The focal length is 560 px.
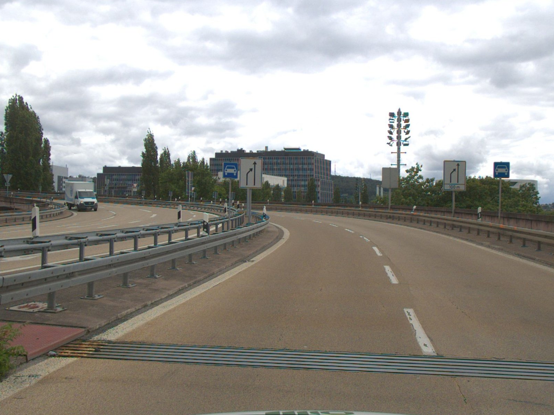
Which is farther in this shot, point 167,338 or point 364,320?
point 364,320

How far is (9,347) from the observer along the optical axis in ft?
16.4

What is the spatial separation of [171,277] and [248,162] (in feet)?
63.4

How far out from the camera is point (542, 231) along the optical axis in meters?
20.3

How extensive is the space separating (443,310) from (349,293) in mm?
1958

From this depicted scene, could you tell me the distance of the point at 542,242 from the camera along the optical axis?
18.0 m

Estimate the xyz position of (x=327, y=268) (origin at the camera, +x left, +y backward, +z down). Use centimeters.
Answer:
(-131, -1443, 149)

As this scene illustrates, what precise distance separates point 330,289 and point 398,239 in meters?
14.4

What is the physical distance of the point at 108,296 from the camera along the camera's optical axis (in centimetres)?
912

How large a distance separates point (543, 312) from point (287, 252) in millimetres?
10780

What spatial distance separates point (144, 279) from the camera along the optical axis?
11.3m

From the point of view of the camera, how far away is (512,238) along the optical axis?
20.7 meters

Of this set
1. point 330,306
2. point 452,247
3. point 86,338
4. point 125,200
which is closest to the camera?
point 86,338

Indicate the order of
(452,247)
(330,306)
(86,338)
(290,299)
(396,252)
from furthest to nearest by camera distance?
(452,247), (396,252), (290,299), (330,306), (86,338)

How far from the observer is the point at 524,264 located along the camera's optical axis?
15.1 meters

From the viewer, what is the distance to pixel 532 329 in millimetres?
7455

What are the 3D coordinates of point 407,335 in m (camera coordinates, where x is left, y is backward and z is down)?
(-1.64, -7.05, 1.54)

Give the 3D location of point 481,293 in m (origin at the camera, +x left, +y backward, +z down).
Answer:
(-3.86, -10.53, 1.55)

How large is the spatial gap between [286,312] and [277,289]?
2.16 meters

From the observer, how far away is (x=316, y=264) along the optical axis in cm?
1542

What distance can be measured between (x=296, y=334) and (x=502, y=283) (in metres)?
6.46

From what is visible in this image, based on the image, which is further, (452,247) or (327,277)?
(452,247)

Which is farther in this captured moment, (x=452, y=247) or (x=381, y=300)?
(x=452, y=247)
